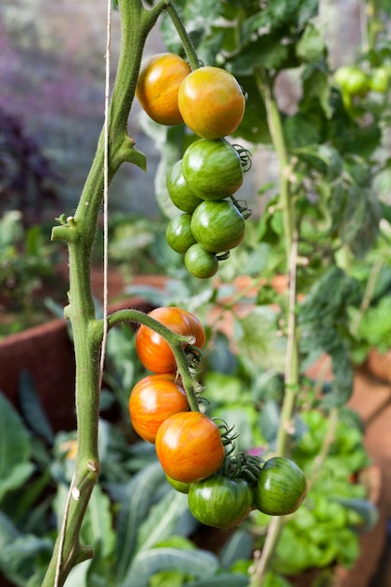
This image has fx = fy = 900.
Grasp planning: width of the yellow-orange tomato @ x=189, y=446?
Maybe 4.4 cm.
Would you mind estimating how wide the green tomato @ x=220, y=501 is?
I'd put it at 4.1 cm.
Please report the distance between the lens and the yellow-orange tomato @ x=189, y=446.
Close to 56.9 cm.
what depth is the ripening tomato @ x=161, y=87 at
Approximately 61.4 cm.
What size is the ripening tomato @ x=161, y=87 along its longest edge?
That's around 4.8 cm.
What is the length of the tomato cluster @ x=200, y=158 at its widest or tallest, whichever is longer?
Somewhere around 14.7 cm.
